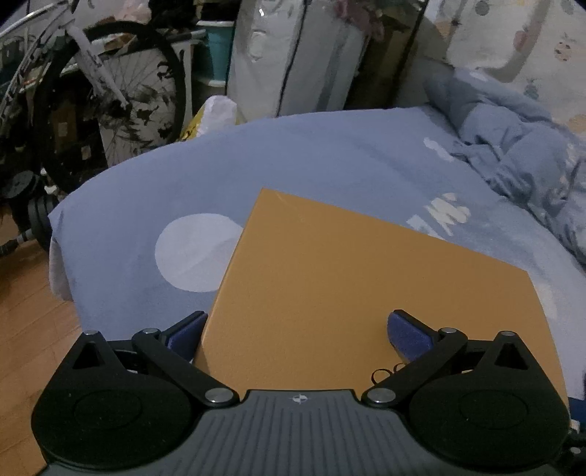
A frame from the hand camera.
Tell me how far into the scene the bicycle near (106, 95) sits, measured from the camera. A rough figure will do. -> 64 cm
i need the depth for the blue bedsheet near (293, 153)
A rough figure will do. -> 40 cm
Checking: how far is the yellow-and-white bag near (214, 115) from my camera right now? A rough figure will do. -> 79 cm
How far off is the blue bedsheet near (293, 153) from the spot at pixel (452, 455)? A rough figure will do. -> 41 cm
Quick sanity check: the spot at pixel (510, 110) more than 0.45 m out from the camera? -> Yep
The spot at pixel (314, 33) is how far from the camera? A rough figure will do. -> 62 cm
